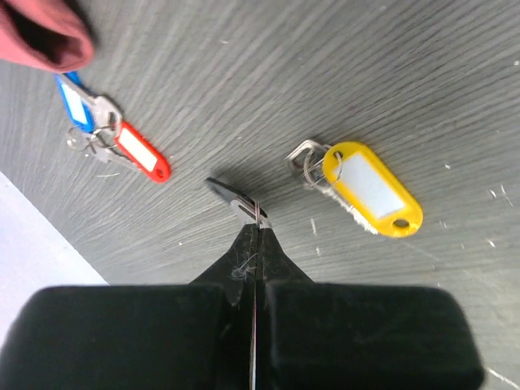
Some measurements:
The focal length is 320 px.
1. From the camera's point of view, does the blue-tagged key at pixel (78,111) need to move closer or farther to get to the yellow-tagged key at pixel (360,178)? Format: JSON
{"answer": "closer"}
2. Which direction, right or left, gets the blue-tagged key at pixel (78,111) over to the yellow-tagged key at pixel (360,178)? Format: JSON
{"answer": "right"}
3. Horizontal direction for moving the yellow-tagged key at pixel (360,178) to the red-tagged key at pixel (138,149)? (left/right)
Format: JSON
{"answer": "left"}
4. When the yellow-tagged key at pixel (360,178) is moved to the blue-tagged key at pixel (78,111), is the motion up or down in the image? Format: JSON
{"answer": "up"}
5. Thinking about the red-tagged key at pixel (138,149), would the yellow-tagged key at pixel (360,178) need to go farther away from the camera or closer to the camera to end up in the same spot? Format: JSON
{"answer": "farther"}
